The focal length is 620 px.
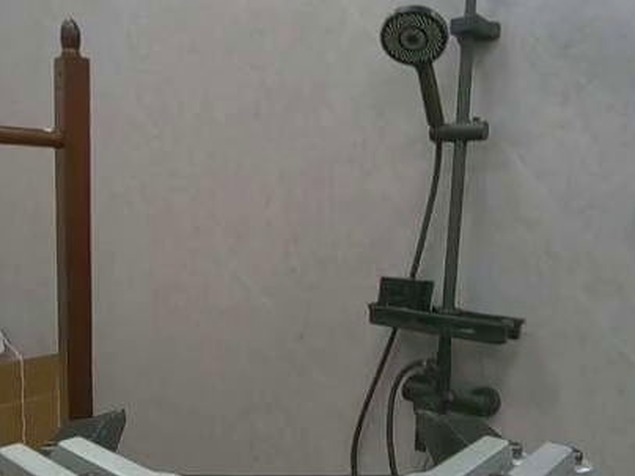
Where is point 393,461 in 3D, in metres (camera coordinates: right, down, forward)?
(0.161, 0.474, 1.303)

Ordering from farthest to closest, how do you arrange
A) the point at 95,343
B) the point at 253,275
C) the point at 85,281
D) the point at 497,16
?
1. the point at 95,343
2. the point at 253,275
3. the point at 497,16
4. the point at 85,281

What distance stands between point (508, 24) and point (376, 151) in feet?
1.17

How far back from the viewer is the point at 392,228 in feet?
4.57

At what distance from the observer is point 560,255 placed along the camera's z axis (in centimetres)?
120.3

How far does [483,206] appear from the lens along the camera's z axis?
128.2 cm

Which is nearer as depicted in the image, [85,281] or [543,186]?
[85,281]

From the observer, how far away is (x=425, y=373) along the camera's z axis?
130.6cm

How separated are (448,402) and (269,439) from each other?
55.4 cm

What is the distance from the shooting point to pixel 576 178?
118.8cm

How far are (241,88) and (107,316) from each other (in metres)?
0.88

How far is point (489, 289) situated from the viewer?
127.5 centimetres

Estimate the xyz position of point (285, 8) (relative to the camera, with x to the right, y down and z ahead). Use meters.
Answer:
(-0.082, -0.563, 1.554)

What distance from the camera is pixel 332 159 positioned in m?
1.48

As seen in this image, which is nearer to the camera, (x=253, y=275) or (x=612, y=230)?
(x=612, y=230)

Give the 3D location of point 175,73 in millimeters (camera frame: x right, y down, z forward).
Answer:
(-411, -476, 1777)

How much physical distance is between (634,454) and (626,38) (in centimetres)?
72.6

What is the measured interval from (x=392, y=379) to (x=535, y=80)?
674 mm

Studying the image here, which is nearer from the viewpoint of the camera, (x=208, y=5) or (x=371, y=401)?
(x=371, y=401)

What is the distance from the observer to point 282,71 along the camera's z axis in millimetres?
1562

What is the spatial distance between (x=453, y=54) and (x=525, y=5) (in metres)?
0.15

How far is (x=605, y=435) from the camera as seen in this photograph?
115.7cm

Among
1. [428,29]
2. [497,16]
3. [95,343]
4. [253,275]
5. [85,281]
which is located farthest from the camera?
[95,343]
